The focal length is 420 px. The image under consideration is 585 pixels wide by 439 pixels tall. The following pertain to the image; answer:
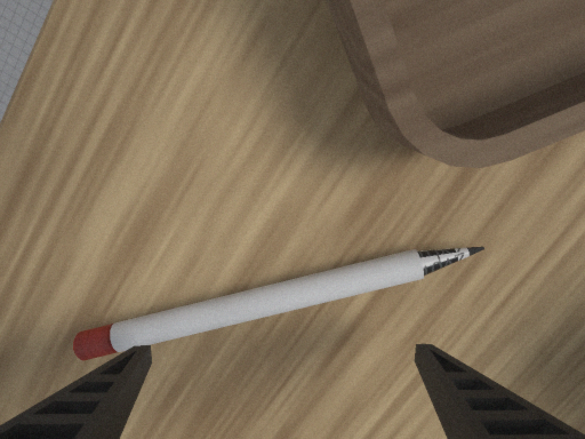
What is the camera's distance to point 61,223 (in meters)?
0.13

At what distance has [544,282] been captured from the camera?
139 mm

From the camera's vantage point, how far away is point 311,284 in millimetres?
130

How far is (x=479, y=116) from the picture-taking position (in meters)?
0.12

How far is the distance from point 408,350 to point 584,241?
0.07 m

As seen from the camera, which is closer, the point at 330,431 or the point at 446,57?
the point at 446,57

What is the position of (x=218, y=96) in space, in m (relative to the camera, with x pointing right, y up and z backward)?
(-0.021, 0.036, -0.122)

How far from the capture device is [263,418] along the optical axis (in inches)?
6.06

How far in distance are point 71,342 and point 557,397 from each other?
0.17 meters

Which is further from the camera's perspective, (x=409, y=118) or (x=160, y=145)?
(x=160, y=145)

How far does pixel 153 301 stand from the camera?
0.14 m

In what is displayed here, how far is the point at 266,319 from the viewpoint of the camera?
5.61 inches

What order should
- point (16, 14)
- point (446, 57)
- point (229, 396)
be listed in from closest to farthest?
point (446, 57), point (229, 396), point (16, 14)

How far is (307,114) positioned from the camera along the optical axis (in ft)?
0.41

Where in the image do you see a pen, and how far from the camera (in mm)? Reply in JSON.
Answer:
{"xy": [266, 301], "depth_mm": 130}

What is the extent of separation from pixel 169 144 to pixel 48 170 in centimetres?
3.8

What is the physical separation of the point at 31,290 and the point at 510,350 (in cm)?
16.3

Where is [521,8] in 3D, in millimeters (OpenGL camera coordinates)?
(61, 56, -113)
